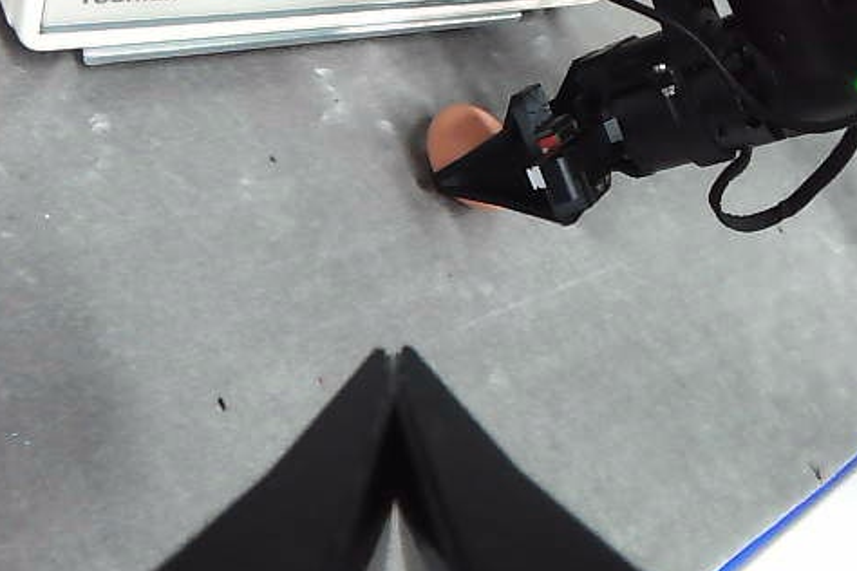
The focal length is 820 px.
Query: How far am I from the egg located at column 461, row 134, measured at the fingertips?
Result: ~30.6 centimeters
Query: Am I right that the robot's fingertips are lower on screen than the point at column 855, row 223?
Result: yes
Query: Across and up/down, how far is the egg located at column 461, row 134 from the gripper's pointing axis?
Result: 3.3 centimeters to the right; 5.9 centimeters down
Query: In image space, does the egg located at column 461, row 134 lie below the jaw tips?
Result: no
